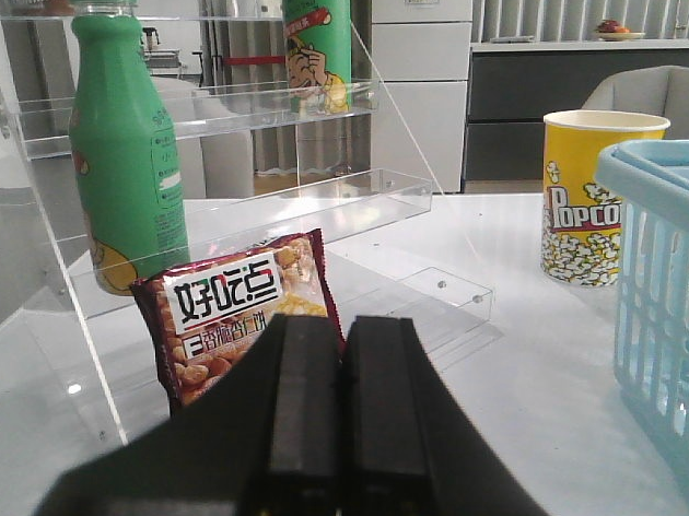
what's the real distance the point at (282, 356) to the point at (330, 398)
Roughly is fine. 14 millimetres.
what is distance of the point at (330, 398) to the camera
Roughly is fine. 87 millimetres.
What's the 3D distance the point at (296, 236) to the point at (415, 285)? Roughly is fine. 242 millimetres.
For the log: distance between the point at (253, 388) and the point at (106, 171)? Roughly is fine. 299 millimetres.
Which sits further from the lens, the point at (497, 242) or the point at (415, 285)? The point at (497, 242).
Depth to the point at (296, 236), please. Roughly is fine. 404 millimetres.
I'd like the distance from the camera to the point at (282, 356). Roughly is fine. 96 millimetres.
Camera-to-point at (253, 388) range? Roughly is fine. 86 millimetres.
